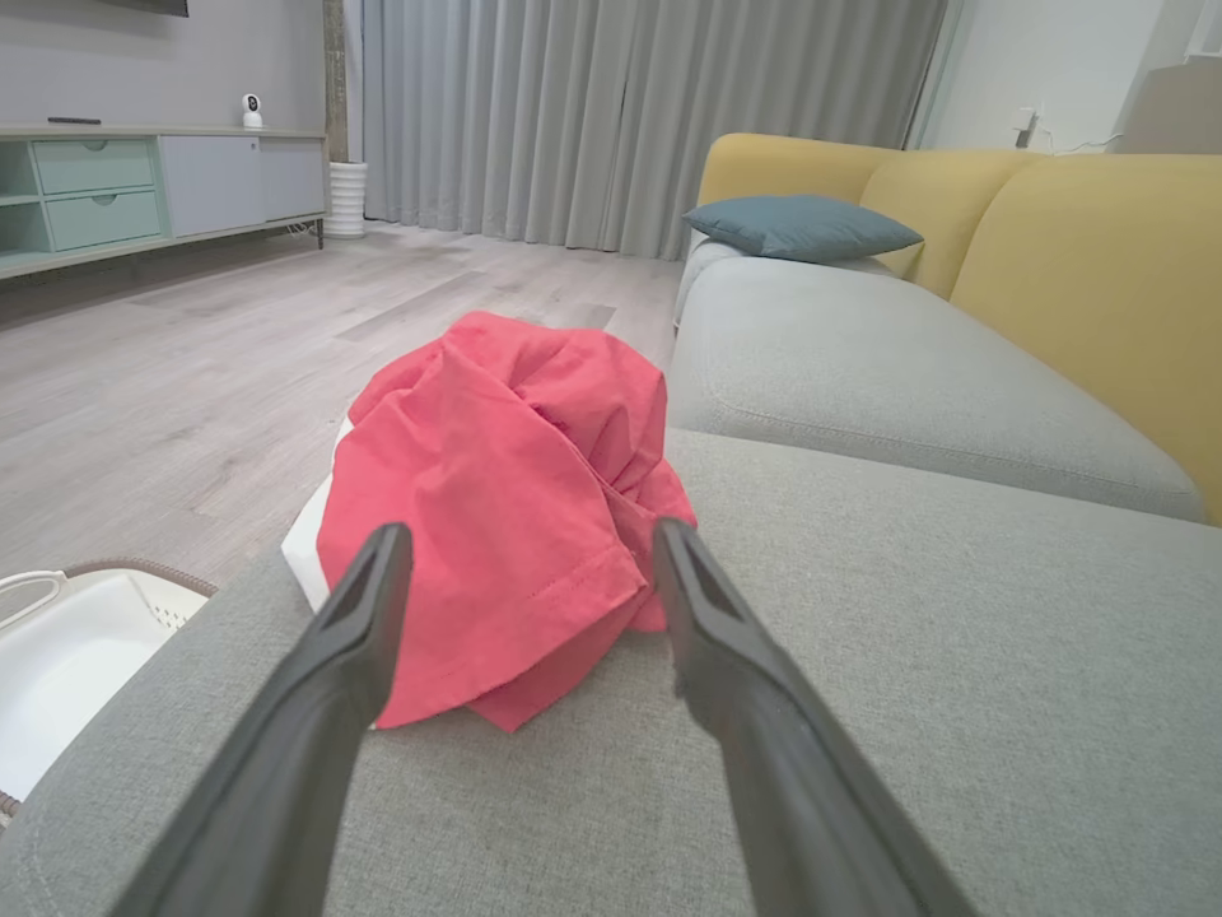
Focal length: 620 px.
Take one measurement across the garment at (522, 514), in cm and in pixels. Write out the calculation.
Physical size ≈ 16.5 cm
Endpoints: (319, 560), (678, 480)
Size in the image = sqrt((678 - 319)^2 + (560 - 480)^2) = 368 px
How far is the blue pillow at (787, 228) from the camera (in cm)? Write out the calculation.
Physical size ≈ 57.0 cm
Endpoints: (695, 228), (909, 228)
Size in the image = 909 - 695 = 214 px
Depth = focal length * physical size / size in the image = 620 * 57.0 / 214 = 165.1 cm
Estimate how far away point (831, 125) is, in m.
3.185
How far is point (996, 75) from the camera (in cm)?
216.6
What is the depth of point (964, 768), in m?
0.240
